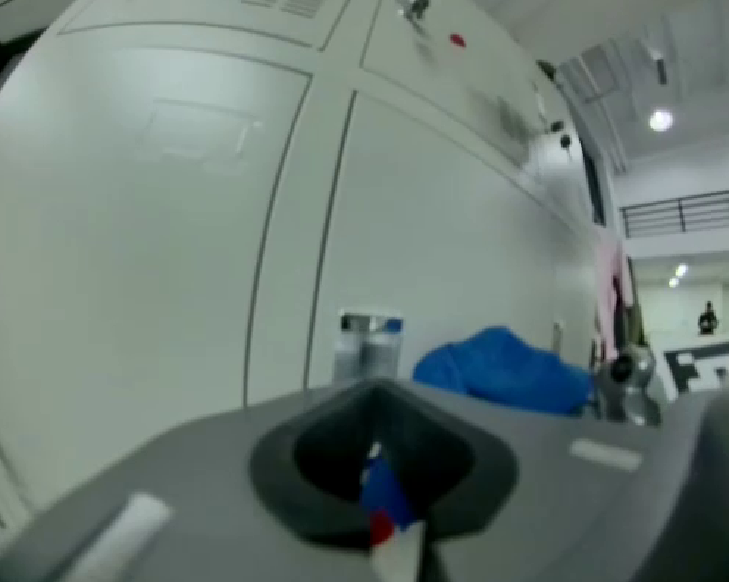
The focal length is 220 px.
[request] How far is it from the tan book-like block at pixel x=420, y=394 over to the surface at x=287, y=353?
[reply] Not found
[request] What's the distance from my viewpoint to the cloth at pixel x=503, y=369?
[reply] Roughly 11.0 centimetres
